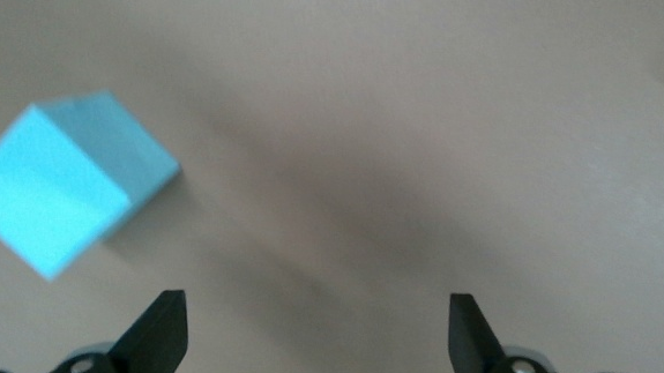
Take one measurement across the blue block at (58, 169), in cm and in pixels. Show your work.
True size ≈ 6.3 cm
Opposite edges: (12, 122), (114, 228)
Size in pixels = √((114 − 12)² + (228 − 122)²) = 147 px
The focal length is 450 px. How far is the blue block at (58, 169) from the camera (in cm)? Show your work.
Depth = focal length × true size / size in pixels = 450 × 6.3 / 147 = 19.3 cm
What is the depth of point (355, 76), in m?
0.25
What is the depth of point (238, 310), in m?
0.28
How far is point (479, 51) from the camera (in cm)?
25.1
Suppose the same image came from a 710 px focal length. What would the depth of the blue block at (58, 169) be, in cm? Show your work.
Depth = focal length × true size / size in pixels = 710 × 6.3 / 147 = 30.4 cm
